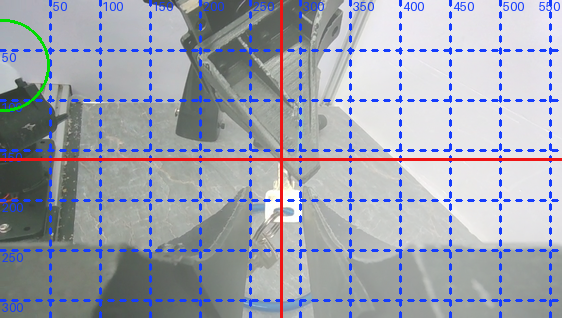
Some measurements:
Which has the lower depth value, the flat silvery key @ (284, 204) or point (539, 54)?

The flat silvery key @ (284, 204).

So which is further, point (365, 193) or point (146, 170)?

Point (365, 193).

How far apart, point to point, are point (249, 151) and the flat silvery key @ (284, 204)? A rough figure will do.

About 48 cm.

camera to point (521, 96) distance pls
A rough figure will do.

About 53 cm.

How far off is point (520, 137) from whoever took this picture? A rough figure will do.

About 53 cm.

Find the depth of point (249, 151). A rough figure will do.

About 61 cm.

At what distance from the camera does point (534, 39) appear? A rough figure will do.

About 50 cm.

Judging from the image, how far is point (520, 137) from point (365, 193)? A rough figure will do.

About 30 cm.

